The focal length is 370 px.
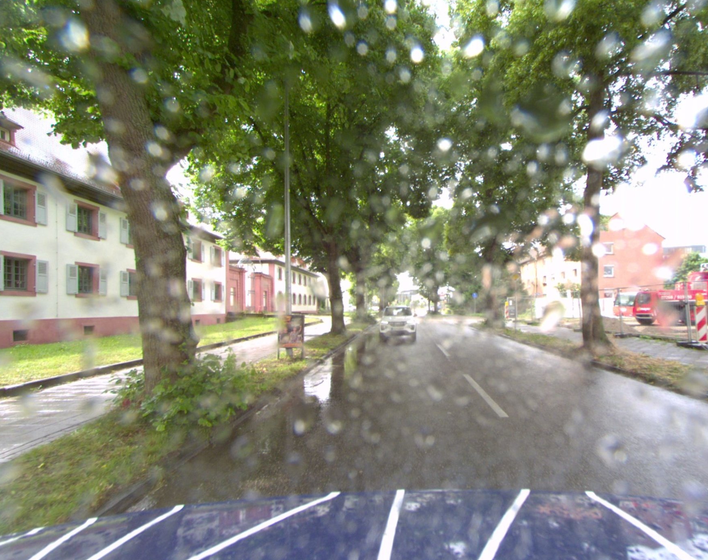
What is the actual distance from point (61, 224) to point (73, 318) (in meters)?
4.28

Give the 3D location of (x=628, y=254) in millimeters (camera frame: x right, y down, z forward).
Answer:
(32848, -3172, 40361)

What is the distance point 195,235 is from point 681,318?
29010mm

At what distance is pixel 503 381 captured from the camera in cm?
726

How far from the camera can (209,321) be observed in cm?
3067

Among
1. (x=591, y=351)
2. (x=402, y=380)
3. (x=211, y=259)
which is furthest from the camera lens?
(x=211, y=259)

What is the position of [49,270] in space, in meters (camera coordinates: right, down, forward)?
(-12.97, -0.31, 17.99)

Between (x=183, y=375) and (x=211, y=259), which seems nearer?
(x=183, y=375)

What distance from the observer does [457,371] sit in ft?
28.1

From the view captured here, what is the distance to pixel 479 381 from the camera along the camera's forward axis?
7380mm

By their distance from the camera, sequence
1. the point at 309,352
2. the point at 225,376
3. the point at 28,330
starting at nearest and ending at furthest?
the point at 225,376, the point at 309,352, the point at 28,330

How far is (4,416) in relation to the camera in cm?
596

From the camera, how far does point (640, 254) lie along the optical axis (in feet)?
132

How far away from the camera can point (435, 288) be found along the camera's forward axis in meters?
59.1

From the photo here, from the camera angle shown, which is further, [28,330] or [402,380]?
[28,330]

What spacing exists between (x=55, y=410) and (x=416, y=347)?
9.98m

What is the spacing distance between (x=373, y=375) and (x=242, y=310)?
30815 millimetres

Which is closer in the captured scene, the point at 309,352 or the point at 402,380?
the point at 402,380

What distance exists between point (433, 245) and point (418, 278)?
1108cm

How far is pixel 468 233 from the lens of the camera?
23958mm

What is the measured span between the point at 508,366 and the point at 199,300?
83.9 feet

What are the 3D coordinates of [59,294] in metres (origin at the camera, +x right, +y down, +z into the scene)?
(-12.92, 0.73, 18.38)

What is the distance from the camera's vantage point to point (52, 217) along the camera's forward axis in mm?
18300
